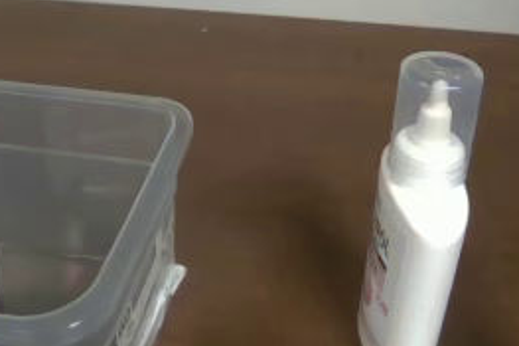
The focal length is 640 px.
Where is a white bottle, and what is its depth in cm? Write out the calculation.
Position in the image: (421, 202)
Edges: (373, 227), (463, 240)
Apparent size = √((463 − 373)² + (240 − 227)²) = 91 px
Actual size ≈ 3.5 cm
Depth = focal length × actual size / apparent size = 640 × 3.5 / 91 = 24.6 cm
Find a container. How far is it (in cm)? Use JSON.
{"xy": [66, 155], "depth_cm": 30.3}
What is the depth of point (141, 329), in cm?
25.8
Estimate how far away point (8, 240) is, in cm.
33.7
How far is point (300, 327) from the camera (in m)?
0.305
